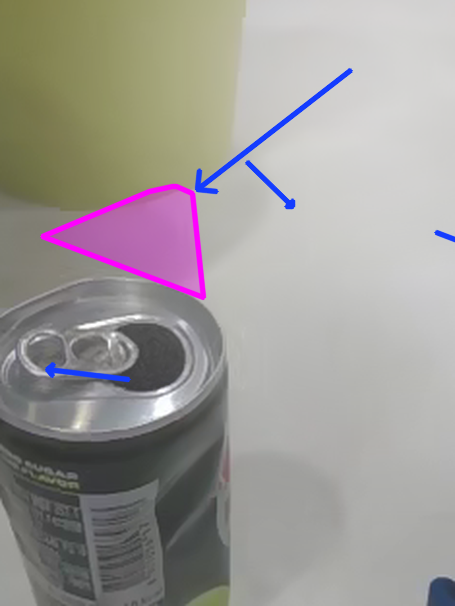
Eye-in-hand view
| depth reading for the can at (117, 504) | 14.6 centimeters. |
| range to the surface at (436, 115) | 52.9 centimeters. |
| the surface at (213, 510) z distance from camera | 16.9 centimeters. |
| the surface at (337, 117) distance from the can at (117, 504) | 42.8 centimeters. |
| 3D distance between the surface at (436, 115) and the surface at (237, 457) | 33.9 centimeters. |
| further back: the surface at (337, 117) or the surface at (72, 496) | The surface at (337, 117). |
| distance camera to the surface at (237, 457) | 27.2 centimeters. |
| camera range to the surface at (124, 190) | 42.6 centimeters. |
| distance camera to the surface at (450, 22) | 69.6 centimeters. |
